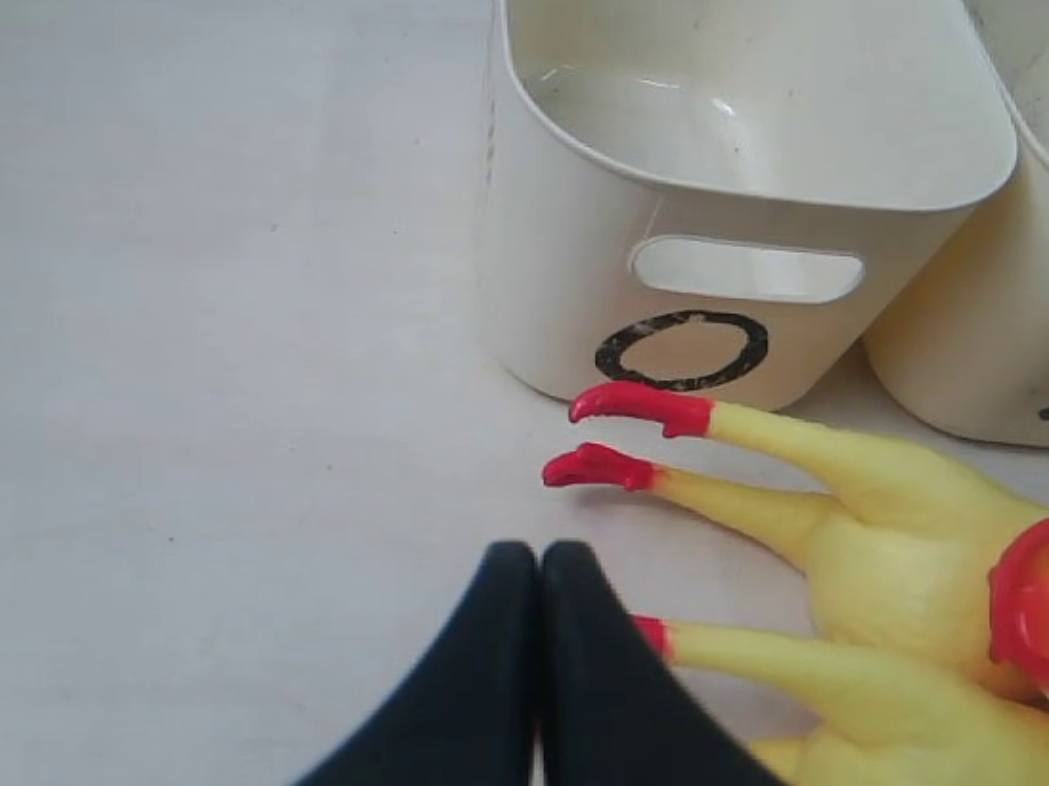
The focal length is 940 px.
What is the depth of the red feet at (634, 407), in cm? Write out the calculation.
Real size ≈ 4.4 cm
Endpoints: (577, 398), (710, 419)
Apparent size = √((710 - 577)² + (419 - 398)²) = 135 px
Distance from the camera = focal length × real size / apparent size = 940 × 4.4 / 135 = 30.6 cm
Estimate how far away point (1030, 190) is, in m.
0.327
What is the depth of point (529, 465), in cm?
38.1
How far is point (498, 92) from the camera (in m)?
0.317
